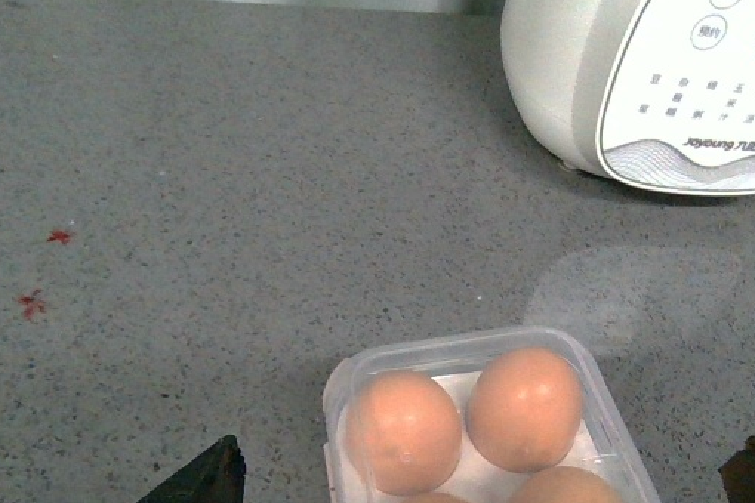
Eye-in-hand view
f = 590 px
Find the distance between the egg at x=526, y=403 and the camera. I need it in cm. 20.6
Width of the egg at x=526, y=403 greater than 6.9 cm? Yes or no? no
